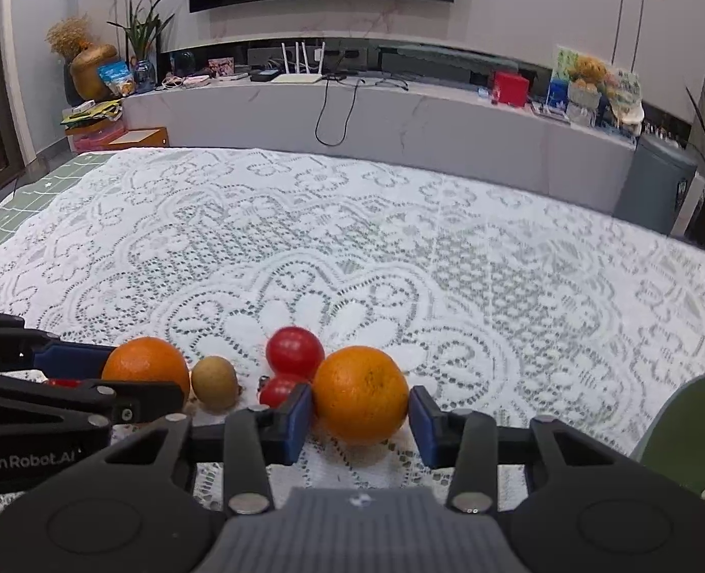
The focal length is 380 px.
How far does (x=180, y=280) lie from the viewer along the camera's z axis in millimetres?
271

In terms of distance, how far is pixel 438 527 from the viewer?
46mm

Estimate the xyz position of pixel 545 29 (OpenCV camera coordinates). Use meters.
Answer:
(0.764, -1.048, 1.127)

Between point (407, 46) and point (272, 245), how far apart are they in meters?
1.505

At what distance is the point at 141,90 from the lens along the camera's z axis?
1586mm

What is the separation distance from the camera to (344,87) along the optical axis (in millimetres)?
1311

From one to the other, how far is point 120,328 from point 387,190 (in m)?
0.282

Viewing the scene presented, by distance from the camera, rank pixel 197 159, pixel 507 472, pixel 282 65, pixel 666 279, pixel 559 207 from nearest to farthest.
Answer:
pixel 507 472 < pixel 666 279 < pixel 559 207 < pixel 197 159 < pixel 282 65

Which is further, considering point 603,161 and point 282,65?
point 282,65

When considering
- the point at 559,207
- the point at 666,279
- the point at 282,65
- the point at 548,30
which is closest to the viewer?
the point at 666,279

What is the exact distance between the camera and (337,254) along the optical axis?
11.64 inches

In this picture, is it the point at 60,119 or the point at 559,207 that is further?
the point at 60,119

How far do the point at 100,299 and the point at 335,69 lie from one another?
1.547 metres

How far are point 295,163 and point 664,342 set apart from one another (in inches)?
16.84

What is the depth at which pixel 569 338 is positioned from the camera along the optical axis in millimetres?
231

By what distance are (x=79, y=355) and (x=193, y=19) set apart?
201.8 centimetres

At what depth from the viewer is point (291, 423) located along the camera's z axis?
10.5 cm

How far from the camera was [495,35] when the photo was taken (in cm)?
121.8

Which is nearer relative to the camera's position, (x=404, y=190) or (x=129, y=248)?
(x=129, y=248)

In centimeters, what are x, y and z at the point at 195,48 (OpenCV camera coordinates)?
(-83.7, -127.3, 160.7)

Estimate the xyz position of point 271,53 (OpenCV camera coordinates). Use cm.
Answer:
(-37.5, -108.0, 149.5)

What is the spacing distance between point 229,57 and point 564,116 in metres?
1.575

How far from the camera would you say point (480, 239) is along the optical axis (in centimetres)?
32.2
